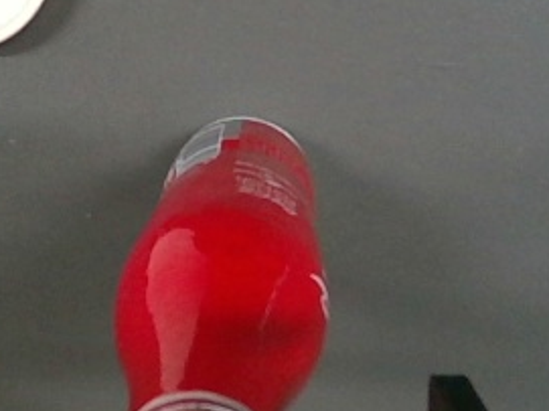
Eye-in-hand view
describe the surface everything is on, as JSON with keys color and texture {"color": "grey", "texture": "plain and mostly smooth"}
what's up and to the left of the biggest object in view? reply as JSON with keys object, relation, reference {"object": "white round-edged thing, partly cut off", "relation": "above and to the left of", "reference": "red bottle"}
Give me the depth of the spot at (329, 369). 0.317 m
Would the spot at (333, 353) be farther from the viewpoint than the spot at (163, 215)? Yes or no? Yes
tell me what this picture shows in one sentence A shiny red bottle with a printed label on a plain grey surface, with part of a white round-edged object in the top-left corner and a dark tip at the bottom right that is probably the gripper.
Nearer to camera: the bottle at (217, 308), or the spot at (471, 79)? The bottle at (217, 308)
